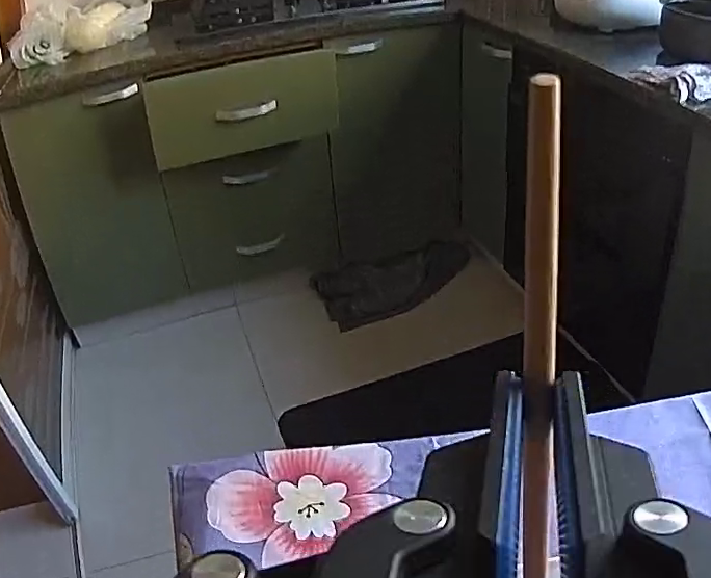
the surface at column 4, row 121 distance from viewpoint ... 1.38m
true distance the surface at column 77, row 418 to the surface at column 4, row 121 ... 0.77m
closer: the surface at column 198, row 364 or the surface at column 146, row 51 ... the surface at column 146, row 51
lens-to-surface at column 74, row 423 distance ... 1.58m
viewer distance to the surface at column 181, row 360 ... 1.75m
